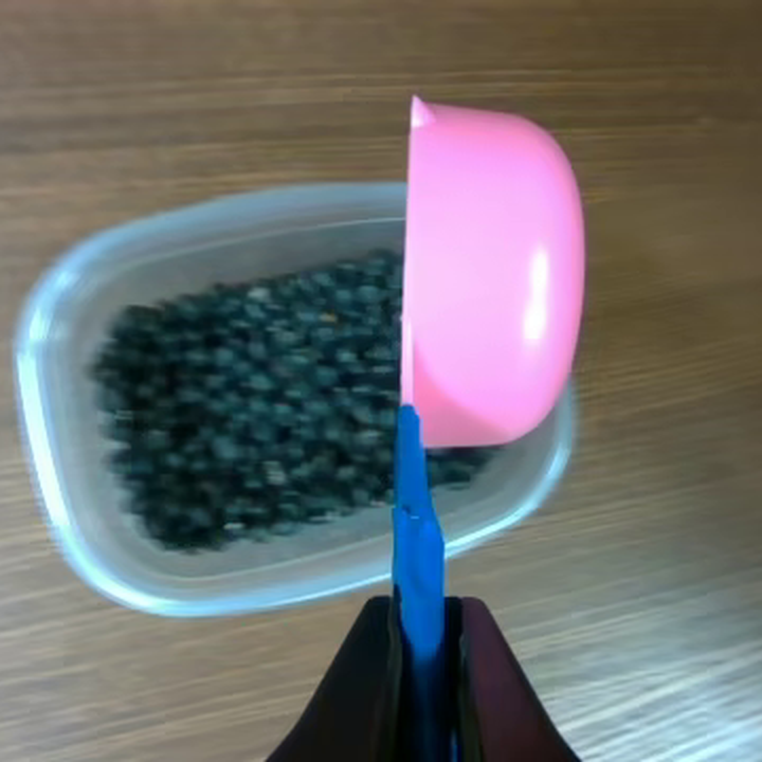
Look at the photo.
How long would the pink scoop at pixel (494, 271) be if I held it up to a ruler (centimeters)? I make the pink scoop at pixel (494, 271) about 6.3cm.
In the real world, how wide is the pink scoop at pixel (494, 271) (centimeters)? 3.1cm
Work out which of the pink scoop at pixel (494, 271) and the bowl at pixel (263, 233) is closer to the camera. The pink scoop is closer.
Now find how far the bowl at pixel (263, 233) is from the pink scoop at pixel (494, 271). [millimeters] My estimate is 116mm.
